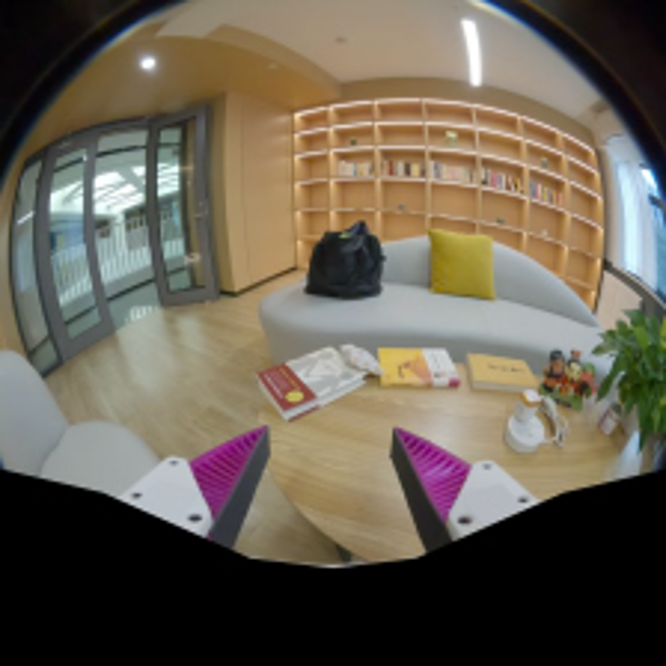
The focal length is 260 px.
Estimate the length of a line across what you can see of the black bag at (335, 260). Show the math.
True span ≈ 34.4 cm
Edge pixels: (310, 260), (382, 260)
Apparent span = 382 − 310 = 72 px
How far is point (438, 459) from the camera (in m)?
0.109
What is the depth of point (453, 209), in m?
2.349
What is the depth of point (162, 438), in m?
0.901
